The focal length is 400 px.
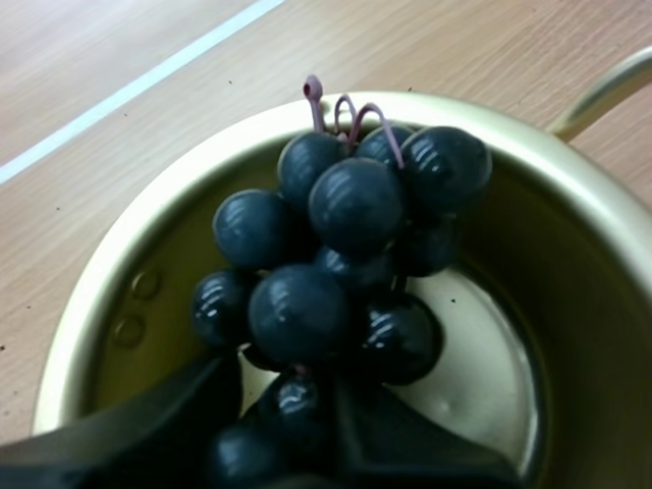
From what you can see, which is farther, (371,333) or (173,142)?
(173,142)

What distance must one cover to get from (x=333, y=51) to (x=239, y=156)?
122 millimetres

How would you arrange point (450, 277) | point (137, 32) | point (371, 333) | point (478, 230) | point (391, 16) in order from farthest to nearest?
1. point (137, 32)
2. point (391, 16)
3. point (450, 277)
4. point (478, 230)
5. point (371, 333)

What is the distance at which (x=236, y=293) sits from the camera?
0.09m

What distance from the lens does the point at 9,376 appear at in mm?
195

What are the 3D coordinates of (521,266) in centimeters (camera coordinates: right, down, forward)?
(6.2, 0.6, 12.6)

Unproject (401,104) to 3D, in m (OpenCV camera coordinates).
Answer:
(0.020, -0.040, 0.108)

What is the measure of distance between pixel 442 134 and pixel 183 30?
222mm

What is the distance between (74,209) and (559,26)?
26.4 centimetres

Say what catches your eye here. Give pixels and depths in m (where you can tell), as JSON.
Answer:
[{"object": "pot", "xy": [581, 307], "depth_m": 0.108}, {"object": "grapes", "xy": [346, 256]}]

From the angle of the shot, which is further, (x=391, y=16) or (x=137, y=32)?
(x=137, y=32)

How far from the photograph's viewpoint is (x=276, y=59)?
0.22m

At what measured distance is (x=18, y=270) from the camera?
0.21m

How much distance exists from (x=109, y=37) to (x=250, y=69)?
0.11 metres

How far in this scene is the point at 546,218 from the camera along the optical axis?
0.10 metres

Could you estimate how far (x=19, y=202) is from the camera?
0.23 metres

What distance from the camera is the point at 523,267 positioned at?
0.12 metres

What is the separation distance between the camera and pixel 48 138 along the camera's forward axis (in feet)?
0.78
